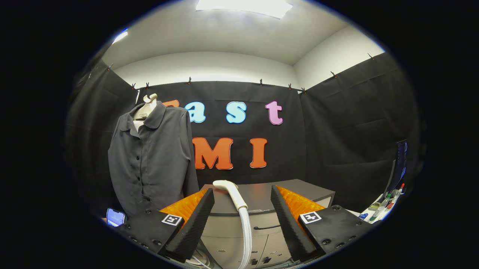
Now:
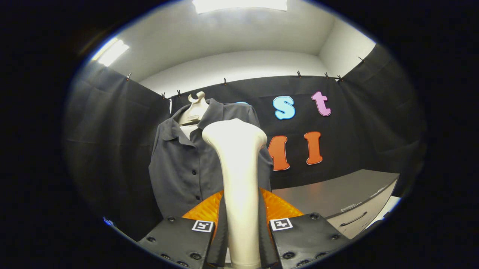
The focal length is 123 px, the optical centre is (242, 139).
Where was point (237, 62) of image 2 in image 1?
[210, 63]
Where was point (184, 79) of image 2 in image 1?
[156, 72]
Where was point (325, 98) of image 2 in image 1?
[279, 108]
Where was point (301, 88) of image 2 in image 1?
[257, 96]
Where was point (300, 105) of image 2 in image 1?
[252, 111]
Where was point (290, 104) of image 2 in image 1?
[242, 110]
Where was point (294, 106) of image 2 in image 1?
[246, 112]
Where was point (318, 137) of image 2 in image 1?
[264, 143]
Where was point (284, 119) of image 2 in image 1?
[234, 123]
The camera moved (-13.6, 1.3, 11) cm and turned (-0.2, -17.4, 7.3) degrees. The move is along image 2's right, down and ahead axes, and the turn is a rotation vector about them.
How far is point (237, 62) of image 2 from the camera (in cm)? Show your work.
Match in image 1: (210, 63)
Lens distortion: too large to triangulate
Depth: about 175.2 cm
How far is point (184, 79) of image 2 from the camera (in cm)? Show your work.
Match in image 1: (156, 72)
Lens distortion: too large to triangulate
Depth: about 179.8 cm
